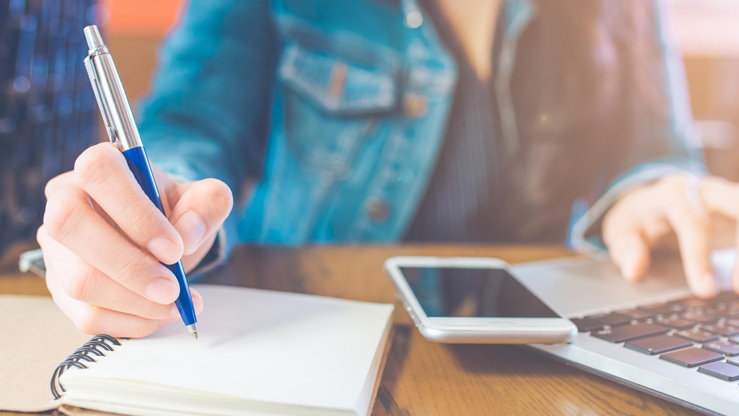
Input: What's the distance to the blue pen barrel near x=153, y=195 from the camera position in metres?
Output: 0.232 m
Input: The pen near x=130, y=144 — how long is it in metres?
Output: 0.127 m
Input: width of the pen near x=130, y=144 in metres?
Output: 0.008 m
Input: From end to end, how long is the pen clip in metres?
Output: 0.035 m
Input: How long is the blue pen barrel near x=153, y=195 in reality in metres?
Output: 0.072 m
